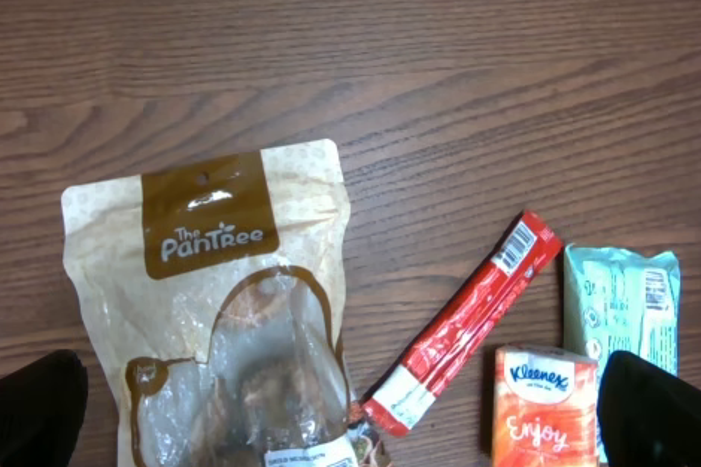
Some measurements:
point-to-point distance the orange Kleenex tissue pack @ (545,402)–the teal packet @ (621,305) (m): 0.08
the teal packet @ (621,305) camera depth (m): 0.29
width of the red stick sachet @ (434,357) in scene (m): 0.03
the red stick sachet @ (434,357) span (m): 0.16
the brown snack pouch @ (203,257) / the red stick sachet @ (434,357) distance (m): 0.15
